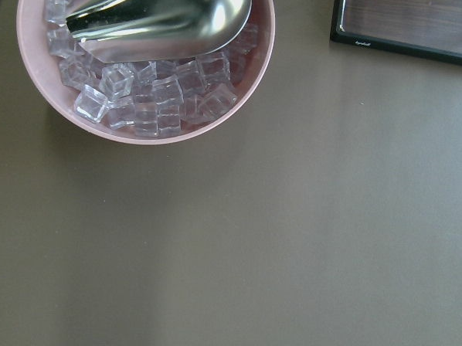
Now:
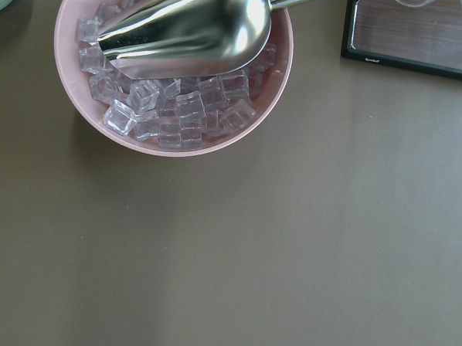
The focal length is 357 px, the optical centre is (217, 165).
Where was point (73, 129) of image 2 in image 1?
[46, 118]
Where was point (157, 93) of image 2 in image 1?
[132, 77]
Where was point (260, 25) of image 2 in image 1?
[239, 2]
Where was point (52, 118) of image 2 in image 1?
[24, 107]
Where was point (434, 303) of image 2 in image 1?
[428, 299]
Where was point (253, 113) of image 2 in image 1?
[234, 98]
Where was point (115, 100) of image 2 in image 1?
[86, 86]
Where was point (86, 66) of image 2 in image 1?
[55, 49]
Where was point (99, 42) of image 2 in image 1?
[66, 24]
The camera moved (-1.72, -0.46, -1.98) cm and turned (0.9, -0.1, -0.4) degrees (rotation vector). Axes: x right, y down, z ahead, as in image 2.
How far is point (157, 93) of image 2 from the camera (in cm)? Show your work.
Match in image 1: (132, 77)
Lens distortion: small
Without the rotation = (132, 77) rotated by (-0.9, 0.1, 0.4) degrees = (134, 82)
Parallax in x = 134 − 157 = -23 px
Pixels from centre = 134 − 217 = -83 px
Depth = (focal length × move right − pixels from centre × move ahead) ÷ parallax = (357 × (-1.72) − (-83) × (-1.98)) ÷ (-23) = (-614.04 − 164.34) ÷ (-23) = -778.38 ÷ (-23) = 33.8 cm
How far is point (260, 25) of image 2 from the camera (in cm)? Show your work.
Match in image 1: (239, 2)
Lens distortion: small
Without the rotation = (239, 2) rotated by (-0.9, 0.1, 0.4) degrees = (241, 9)
Parallax in x = 241 − 260 = -19 px
Pixels from centre = 241 − 217 = 24 px
Depth = (focal length × move right − pixels from centre × move ahead) ÷ parallax = (357 × (-1.72) − 24 × (-1.98)) ÷ (-19) = (-614.04 − (-47.52)) ÷ (-19) = -566.52 ÷ (-19) = 29.8 cm
